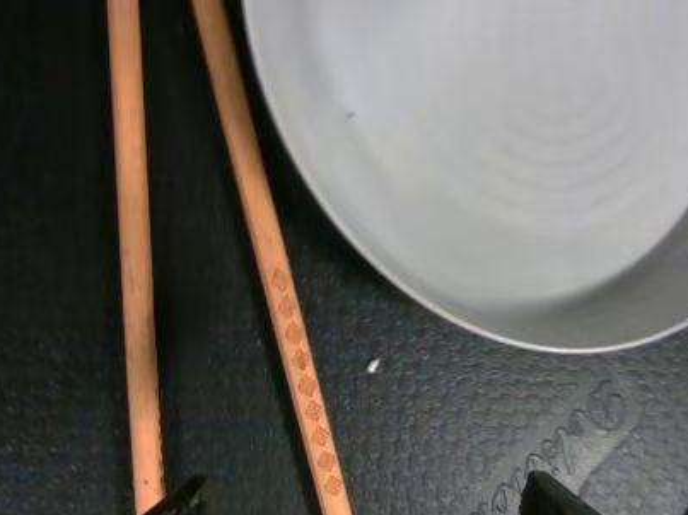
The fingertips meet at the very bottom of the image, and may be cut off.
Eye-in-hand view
sideways and vertical correction to aim the gripper at the round white plate at [555, 147]? Use centimetres. Answer: 5.7 centimeters to the right / 4.1 centimeters up
In the approach direction, what's the distance between the fingertips and the round white plate at [555, 147]? Use centimetres. Answer: 10.7 centimeters
